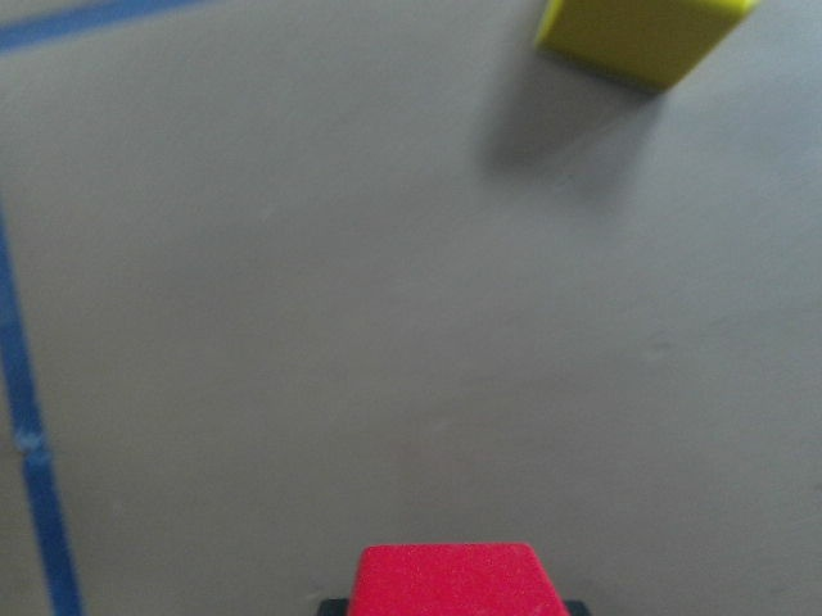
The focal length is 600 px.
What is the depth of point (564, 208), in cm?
20.3
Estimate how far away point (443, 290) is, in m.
0.200
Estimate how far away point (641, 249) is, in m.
0.203
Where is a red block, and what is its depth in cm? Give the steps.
Location: (450, 578)
Opposite edges: (356, 579), (549, 579)
Span in pixels = 549 - 356 = 193 px
Actual span ~ 4.8 cm
Distance = focal length * actual span / span in pixels = 600 * 4.8 / 193 = 14.9 cm
